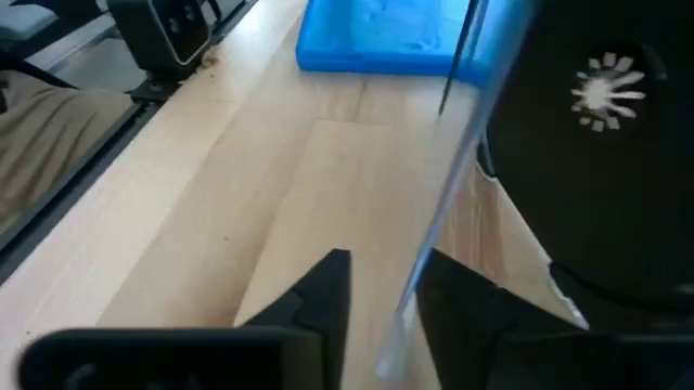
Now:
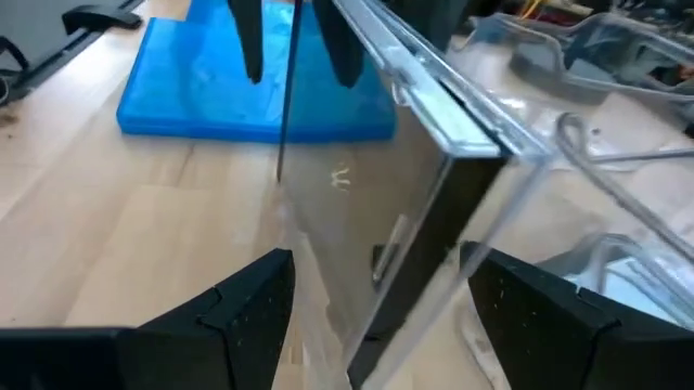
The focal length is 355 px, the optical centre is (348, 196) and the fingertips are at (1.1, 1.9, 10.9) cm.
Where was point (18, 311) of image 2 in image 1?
[229, 232]
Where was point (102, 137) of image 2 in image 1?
[283, 75]
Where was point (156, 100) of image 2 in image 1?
[330, 34]
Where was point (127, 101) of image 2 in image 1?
[304, 37]
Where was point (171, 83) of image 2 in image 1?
[342, 16]
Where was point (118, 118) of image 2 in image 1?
[297, 55]
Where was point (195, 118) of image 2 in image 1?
[368, 49]
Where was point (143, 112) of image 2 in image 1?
[319, 46]
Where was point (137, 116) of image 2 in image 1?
[313, 51]
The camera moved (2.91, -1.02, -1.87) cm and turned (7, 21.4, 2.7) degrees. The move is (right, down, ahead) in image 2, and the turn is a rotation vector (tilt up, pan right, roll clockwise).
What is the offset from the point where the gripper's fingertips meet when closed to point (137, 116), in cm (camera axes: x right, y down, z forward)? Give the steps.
Match in image 1: (313, 51)
Lens distortion: small, but there's too little parallax to triangulate reliably
Depth ≈ 22.4 cm
Right of the camera ≈ -13.5 cm
Down from the camera ≈ -5.1 cm
Offset = (right, down, depth) − fingertips = (-13.5, -5.1, 22.4) − (1.1, 1.9, 10.9) = (-14.6, -7.0, 11.5) cm
Would the fingertips close on that exact spot? no
